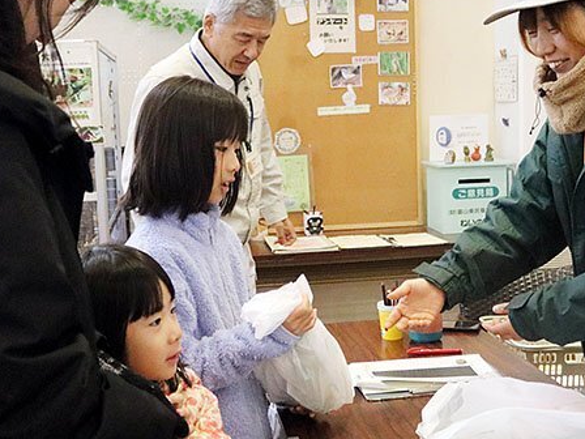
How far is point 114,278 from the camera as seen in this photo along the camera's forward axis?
51.1 inches

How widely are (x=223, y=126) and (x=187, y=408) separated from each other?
588mm

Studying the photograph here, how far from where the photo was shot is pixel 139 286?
130 cm

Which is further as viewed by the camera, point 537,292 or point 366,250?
point 366,250

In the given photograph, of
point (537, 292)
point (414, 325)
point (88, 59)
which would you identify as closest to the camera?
point (537, 292)

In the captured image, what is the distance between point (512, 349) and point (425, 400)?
54 centimetres

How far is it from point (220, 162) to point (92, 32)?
2.66 m

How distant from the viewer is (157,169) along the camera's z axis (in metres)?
1.62

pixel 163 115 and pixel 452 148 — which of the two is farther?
pixel 452 148

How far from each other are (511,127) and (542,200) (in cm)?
232

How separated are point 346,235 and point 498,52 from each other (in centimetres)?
119

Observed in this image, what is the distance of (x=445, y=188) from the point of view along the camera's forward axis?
3.91m

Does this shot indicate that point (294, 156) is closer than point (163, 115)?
No

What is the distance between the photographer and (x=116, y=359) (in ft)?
4.14

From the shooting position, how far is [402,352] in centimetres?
206

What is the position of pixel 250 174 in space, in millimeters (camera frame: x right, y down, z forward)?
(-153, -163, 2982)

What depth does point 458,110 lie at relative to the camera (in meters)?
4.17

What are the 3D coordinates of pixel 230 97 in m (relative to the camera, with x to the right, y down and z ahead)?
(-0.13, -0.25, 1.70)

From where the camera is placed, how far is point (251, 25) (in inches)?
106

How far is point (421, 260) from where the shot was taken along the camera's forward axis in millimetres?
3768

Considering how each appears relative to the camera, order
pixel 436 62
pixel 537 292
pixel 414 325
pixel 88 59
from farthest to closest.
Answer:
pixel 436 62 > pixel 88 59 > pixel 414 325 > pixel 537 292

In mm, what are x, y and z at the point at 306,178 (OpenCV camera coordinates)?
(68, -203, 4047)

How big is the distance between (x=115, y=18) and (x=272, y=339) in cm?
294
